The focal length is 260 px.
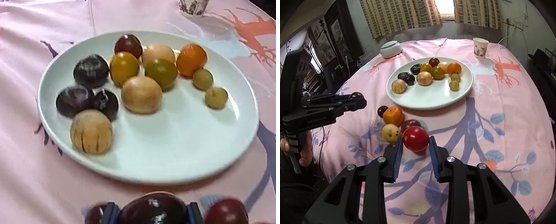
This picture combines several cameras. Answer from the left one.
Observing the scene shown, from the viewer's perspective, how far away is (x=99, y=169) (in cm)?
21.1

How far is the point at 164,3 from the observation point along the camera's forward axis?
551 millimetres

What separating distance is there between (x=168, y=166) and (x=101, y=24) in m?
0.325

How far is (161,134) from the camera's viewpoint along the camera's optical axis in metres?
0.280

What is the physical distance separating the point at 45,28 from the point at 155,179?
1.236 ft

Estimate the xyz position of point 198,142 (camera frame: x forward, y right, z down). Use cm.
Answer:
(27.5, 6.5, 3.3)

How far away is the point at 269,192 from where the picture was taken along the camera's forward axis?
0.240m

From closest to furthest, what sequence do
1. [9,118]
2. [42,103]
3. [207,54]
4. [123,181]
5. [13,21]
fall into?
[123,181]
[42,103]
[9,118]
[207,54]
[13,21]

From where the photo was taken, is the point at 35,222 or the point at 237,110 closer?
the point at 35,222

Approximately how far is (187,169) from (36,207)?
149 mm

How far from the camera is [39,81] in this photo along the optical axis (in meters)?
0.337

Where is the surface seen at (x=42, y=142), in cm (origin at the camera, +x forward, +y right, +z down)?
(26.7, -10.5, 3.1)

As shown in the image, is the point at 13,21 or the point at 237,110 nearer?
the point at 237,110

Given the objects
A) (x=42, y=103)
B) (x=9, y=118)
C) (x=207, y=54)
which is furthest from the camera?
(x=207, y=54)

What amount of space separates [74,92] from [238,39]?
1.079ft

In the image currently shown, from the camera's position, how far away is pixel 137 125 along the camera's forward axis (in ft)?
0.938

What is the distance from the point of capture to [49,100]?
27.9 centimetres

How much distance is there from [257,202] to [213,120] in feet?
0.365

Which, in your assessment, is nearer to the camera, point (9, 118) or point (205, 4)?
point (9, 118)

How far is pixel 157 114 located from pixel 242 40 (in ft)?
0.886

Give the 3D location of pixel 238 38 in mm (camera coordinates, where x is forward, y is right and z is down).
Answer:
(455, 190, -146)

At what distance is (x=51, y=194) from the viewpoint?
0.224 metres

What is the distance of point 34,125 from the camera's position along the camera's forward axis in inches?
11.04
